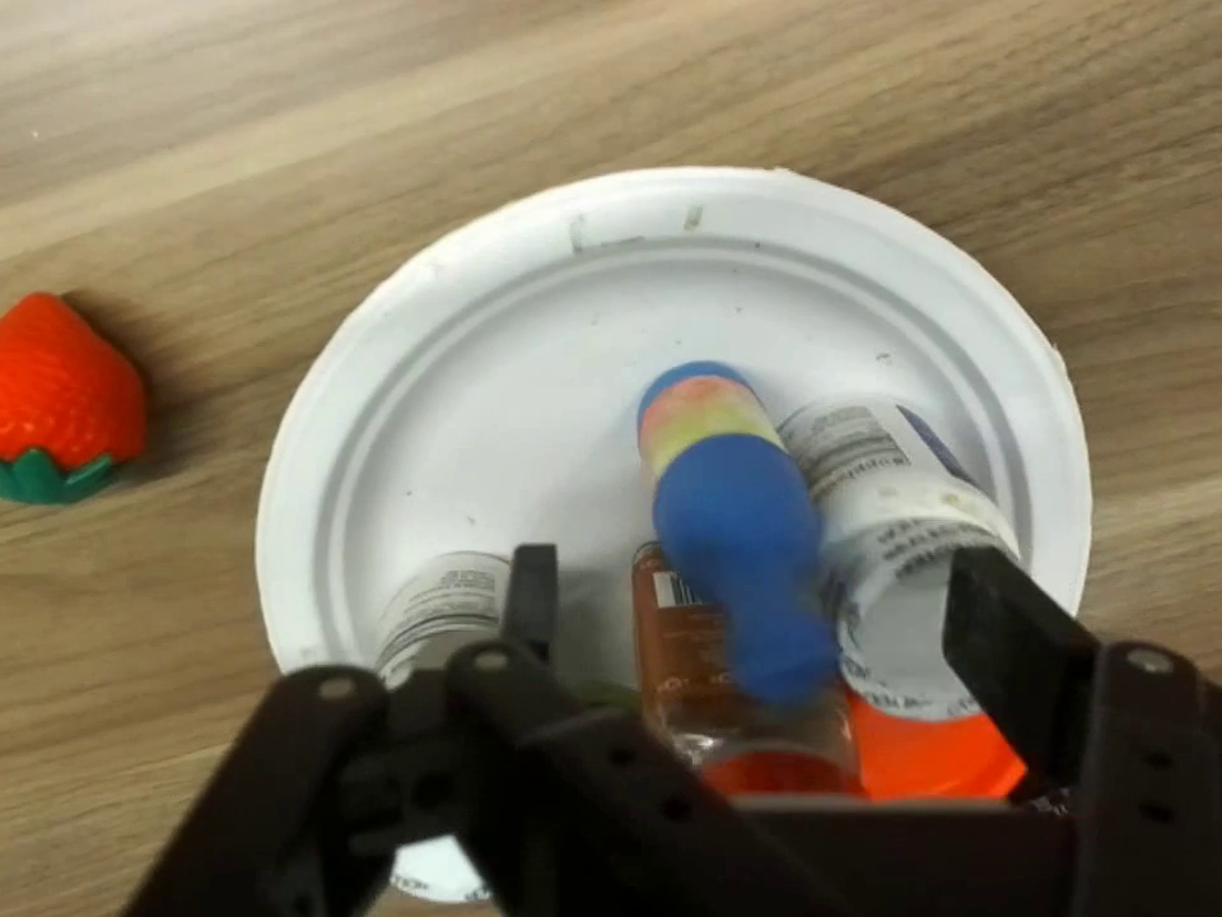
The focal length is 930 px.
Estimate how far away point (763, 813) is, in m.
0.097
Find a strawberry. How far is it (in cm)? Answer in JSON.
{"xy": [38, 389], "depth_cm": 20.5}
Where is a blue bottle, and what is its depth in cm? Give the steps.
Pixel: (733, 503)
Edge pixels: (673, 569), (812, 504)
Size in pixels = sqrt((812 - 673)^2 + (569 - 504)^2) = 153 px
True size ≈ 3.0 cm
Depth = focal length * true size / size in pixels = 930 * 3.0 / 153 = 18.2 cm
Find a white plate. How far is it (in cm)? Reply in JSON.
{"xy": [518, 395], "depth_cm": 24.3}
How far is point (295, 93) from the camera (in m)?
0.216
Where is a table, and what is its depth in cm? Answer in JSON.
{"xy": [57, 662], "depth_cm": 27.7}
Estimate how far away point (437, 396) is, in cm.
23.9
